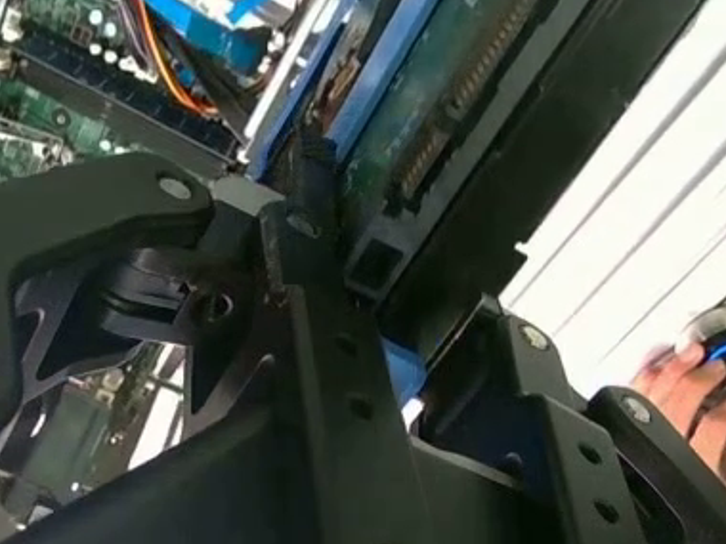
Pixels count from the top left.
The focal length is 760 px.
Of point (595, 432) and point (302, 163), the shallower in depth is point (595, 432).
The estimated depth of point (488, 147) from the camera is 12 centimetres.
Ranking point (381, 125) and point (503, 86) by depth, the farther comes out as point (381, 125).
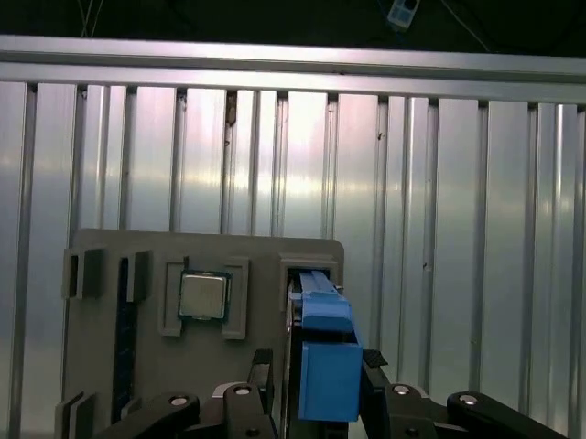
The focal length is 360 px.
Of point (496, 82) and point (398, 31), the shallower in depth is point (496, 82).
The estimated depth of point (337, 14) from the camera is 113 centimetres.
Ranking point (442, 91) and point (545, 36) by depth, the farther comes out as point (545, 36).
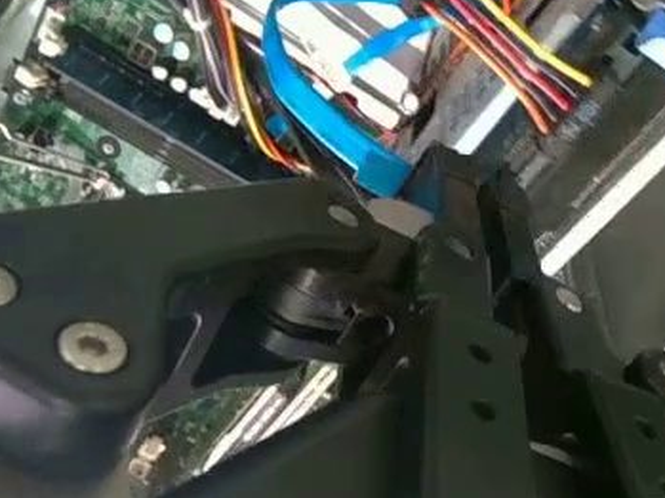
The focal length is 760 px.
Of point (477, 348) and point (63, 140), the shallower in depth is point (477, 348).
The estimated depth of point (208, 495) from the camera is 7 centimetres.
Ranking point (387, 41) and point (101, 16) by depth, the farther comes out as point (101, 16).
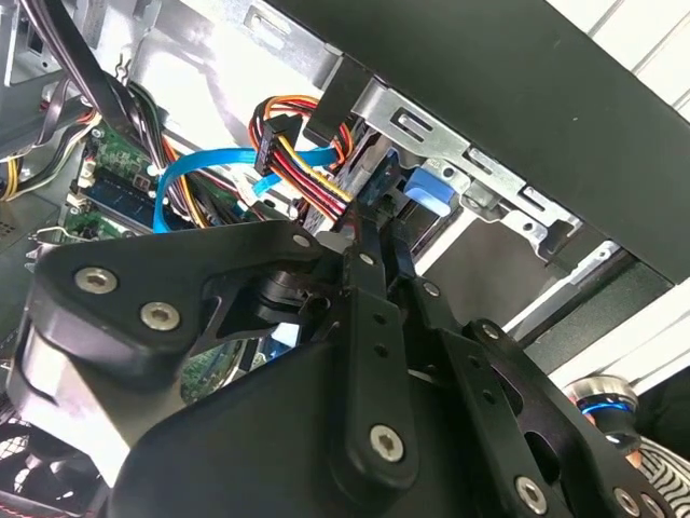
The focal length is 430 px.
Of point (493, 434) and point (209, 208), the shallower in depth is point (493, 434).
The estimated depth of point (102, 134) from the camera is 29 centimetres.
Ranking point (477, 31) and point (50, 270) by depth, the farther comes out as point (477, 31).
